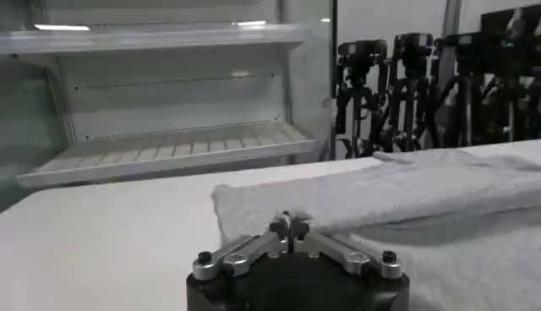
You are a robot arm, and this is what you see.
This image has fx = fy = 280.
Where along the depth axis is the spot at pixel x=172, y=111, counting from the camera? 47.4 inches
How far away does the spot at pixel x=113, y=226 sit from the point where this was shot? 15.5 inches
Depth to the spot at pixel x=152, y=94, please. 45.9 inches
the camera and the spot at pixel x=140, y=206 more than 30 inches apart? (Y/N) N
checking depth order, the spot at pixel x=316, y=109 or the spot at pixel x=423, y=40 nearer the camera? the spot at pixel x=316, y=109
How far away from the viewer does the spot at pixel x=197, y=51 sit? 45.5 inches
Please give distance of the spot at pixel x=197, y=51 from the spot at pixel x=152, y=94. 10.1 inches
